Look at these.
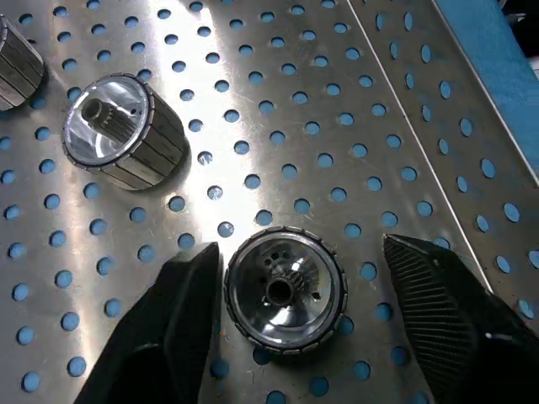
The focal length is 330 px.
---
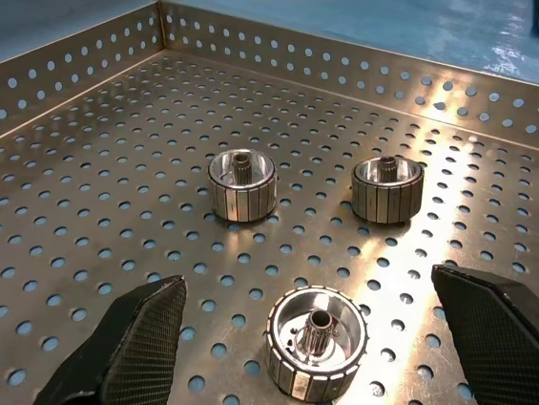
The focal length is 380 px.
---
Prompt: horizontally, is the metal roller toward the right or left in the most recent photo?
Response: Right.

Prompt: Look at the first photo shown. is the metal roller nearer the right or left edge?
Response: Left.

